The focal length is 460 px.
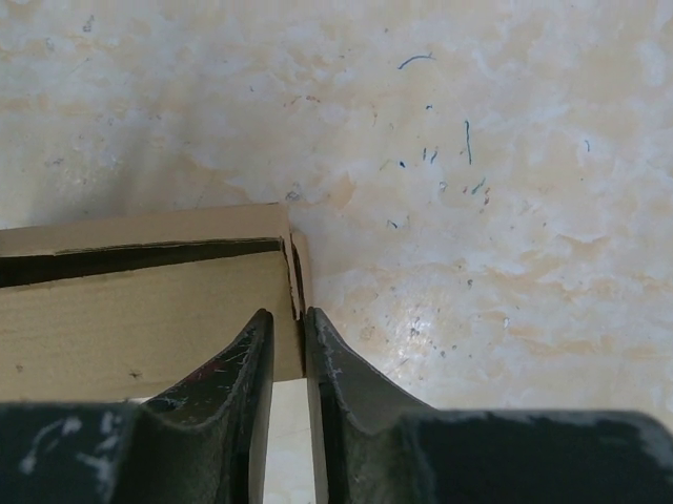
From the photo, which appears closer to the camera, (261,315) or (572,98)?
(261,315)

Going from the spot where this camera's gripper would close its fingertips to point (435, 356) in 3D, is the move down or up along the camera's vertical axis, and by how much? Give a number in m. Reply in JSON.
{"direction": "down", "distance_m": 0.037}

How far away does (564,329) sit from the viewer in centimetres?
26.3

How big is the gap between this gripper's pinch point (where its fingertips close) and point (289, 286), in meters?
0.023

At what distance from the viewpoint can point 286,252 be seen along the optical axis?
16.8 centimetres

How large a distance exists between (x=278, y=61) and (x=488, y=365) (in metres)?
0.209

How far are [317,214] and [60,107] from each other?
6.33 inches

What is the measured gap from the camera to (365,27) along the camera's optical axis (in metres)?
0.257

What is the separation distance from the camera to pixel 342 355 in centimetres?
10.3

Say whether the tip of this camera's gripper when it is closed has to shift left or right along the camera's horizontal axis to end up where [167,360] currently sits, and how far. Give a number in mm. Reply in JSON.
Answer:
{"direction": "left", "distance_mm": 50}

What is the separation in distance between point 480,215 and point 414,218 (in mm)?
36

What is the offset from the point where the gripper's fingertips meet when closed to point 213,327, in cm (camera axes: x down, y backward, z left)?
(0.7, -2.3, 3.2)

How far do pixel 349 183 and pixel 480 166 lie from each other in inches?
2.89

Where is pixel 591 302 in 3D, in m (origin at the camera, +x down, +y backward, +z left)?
(0.029, -0.263, -0.142)

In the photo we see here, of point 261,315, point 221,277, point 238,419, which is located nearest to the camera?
point 238,419

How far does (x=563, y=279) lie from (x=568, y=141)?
7.7 centimetres

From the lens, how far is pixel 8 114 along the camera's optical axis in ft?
0.815

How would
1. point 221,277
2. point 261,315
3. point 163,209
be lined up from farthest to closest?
point 163,209 → point 221,277 → point 261,315

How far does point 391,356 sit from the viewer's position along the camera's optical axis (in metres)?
0.259

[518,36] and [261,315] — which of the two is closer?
[261,315]

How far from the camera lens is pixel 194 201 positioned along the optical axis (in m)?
0.254

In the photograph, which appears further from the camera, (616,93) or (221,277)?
(616,93)

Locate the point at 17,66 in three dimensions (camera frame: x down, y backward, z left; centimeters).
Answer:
(-10.8, -24.8, 18.5)

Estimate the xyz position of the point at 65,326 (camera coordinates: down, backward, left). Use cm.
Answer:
(2.9, -16.7, 10.5)

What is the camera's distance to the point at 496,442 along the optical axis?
0.033 m

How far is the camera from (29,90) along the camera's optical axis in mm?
249

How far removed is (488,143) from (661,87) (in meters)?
0.100
